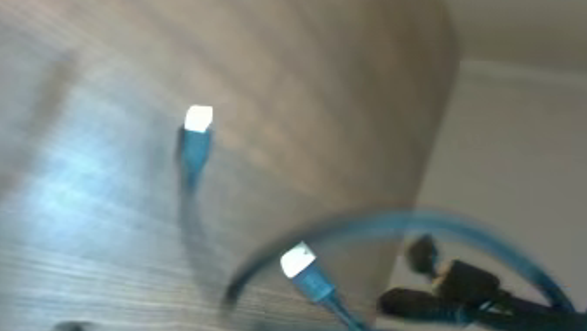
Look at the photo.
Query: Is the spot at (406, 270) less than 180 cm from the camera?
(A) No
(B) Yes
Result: B
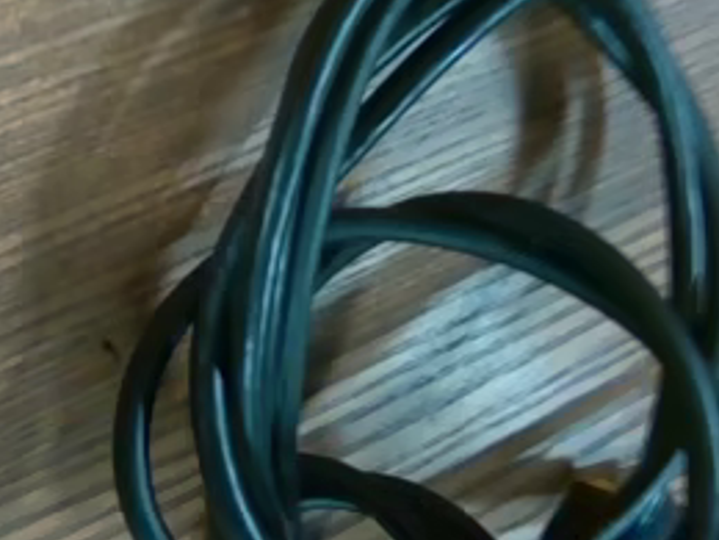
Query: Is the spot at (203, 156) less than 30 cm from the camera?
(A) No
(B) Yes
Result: B
